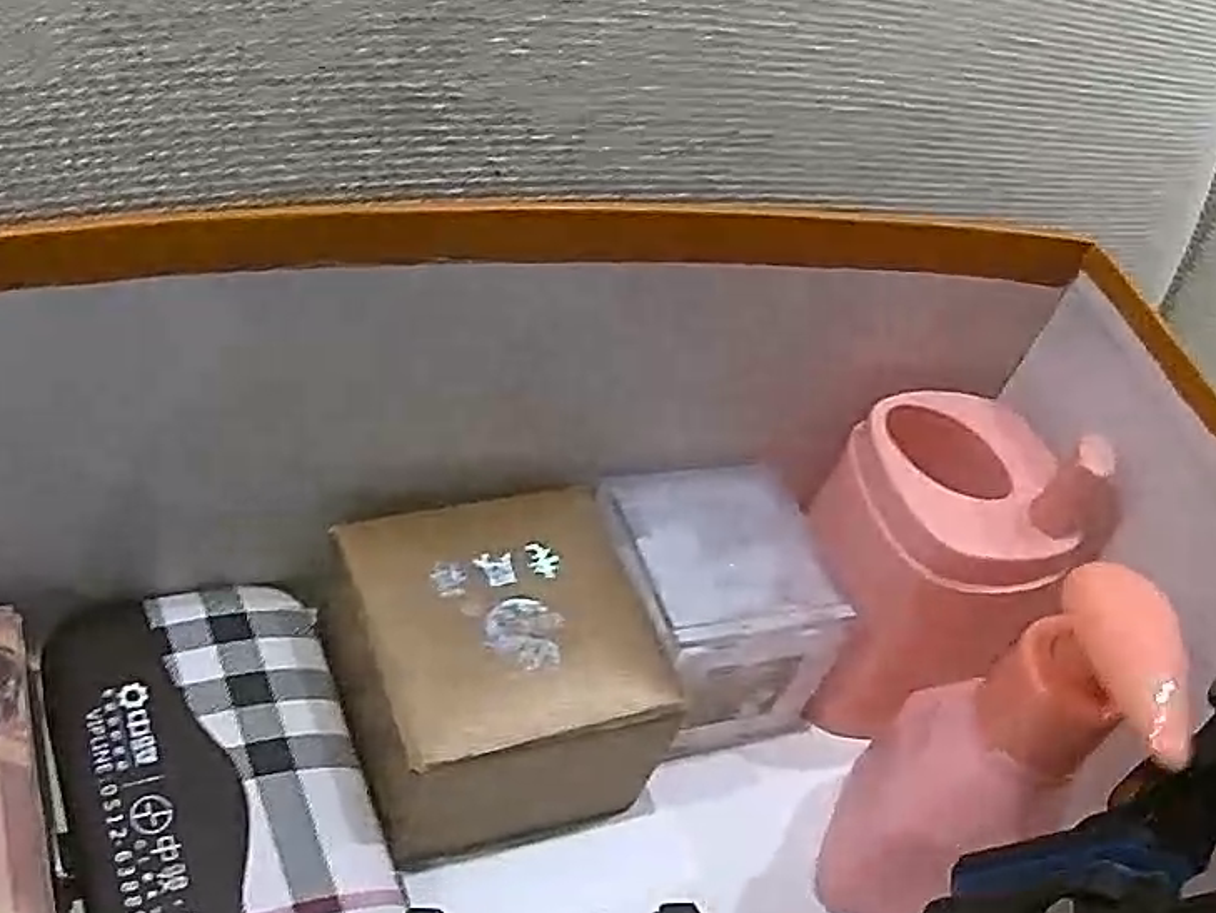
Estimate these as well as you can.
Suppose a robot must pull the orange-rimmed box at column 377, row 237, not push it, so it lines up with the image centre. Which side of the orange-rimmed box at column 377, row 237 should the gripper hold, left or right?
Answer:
right
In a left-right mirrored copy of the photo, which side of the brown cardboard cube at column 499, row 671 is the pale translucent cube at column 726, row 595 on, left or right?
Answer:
left
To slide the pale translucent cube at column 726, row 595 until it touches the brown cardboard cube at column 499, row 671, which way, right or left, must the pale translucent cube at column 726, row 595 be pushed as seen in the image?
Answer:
left
